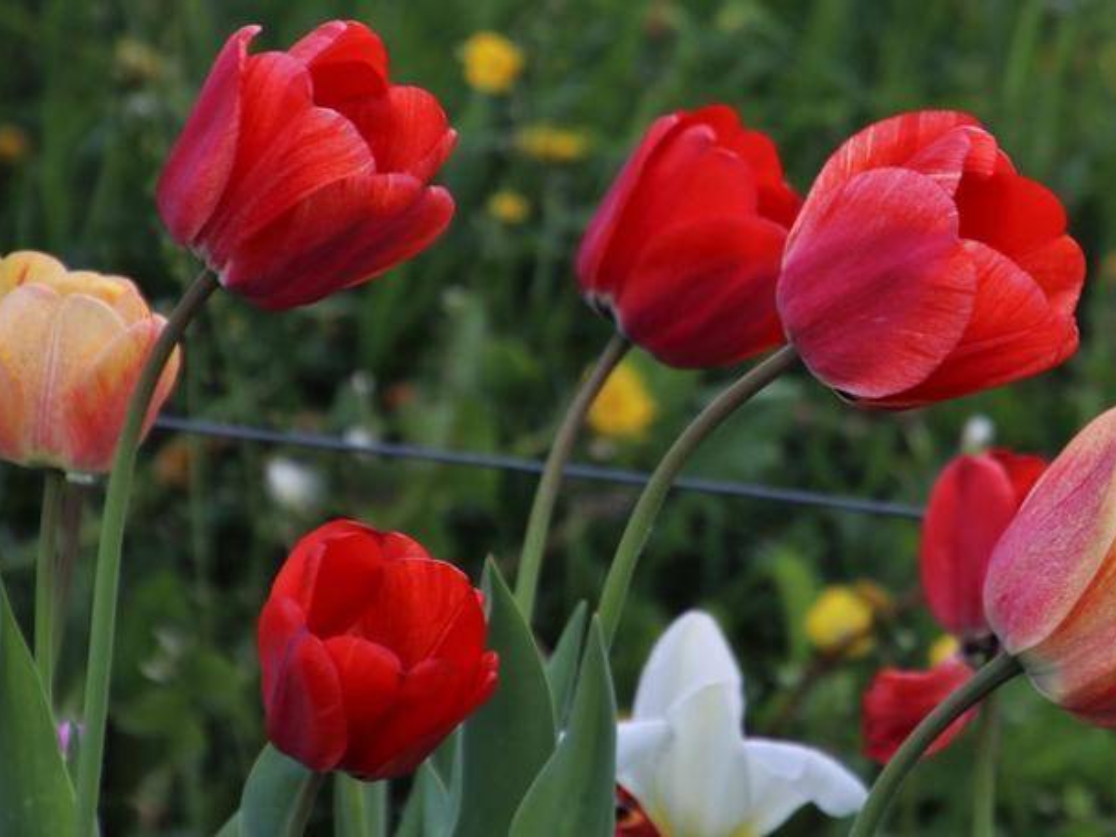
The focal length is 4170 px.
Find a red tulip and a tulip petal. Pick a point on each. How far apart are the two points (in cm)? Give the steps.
Red tulip: at (927, 265), depth: about 89.2 cm
Tulip petal: at (1063, 531), depth: about 87.4 cm
Gap across the image: about 6.3 cm
Depth gap = 89.2 - 87.4 = 1.8 cm
Straight-line distance = sqrt(gap across the image^2 + depth gap^2) = sqrt(6.3^2 + 1.8^2) = 6.6 cm
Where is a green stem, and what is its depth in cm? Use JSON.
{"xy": [667, 479], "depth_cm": 92.6}
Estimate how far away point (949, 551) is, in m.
1.083
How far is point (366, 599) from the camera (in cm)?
91.1
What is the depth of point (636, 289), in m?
0.983
